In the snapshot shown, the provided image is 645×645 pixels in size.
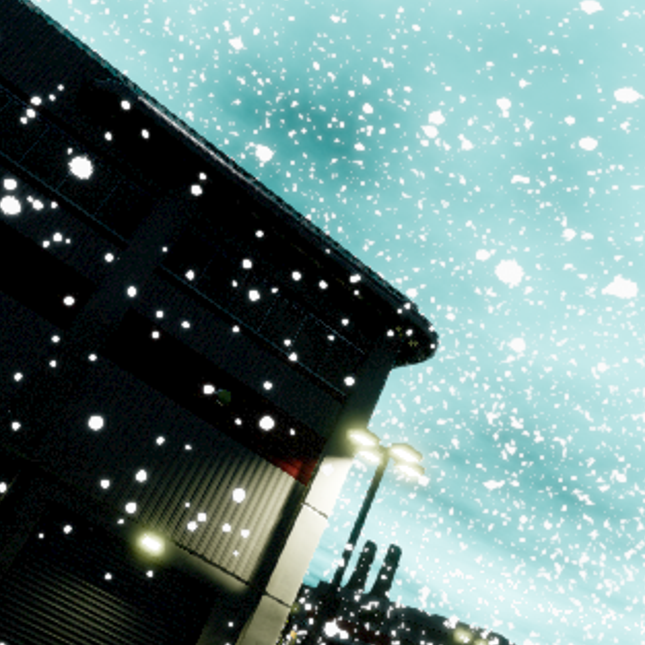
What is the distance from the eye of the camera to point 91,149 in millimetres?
17760

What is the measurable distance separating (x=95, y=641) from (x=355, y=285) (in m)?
11.5

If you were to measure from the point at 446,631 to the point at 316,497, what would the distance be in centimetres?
3569

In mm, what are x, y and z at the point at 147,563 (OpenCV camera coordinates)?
(-4483, 6033, 17166)

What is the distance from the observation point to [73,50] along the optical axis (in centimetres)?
1793

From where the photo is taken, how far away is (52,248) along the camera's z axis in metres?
16.8

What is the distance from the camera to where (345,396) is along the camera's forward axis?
67.8 ft

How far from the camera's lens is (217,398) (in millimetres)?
18385

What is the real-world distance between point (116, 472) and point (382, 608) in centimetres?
4492

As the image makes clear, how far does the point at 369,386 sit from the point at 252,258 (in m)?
5.44

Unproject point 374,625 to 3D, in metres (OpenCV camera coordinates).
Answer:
(4.06, 24.38, 56.14)

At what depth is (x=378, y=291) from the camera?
66.7ft

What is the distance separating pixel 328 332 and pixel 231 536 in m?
6.63

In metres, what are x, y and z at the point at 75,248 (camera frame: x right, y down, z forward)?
(-6.55, -2.02, 17.10)

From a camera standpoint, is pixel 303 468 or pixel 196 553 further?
pixel 303 468

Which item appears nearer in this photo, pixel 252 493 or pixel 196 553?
pixel 196 553

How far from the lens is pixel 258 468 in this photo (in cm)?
1877

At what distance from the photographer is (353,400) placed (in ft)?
67.4

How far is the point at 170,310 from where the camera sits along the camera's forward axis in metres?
18.2

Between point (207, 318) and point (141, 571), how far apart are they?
6.72 m
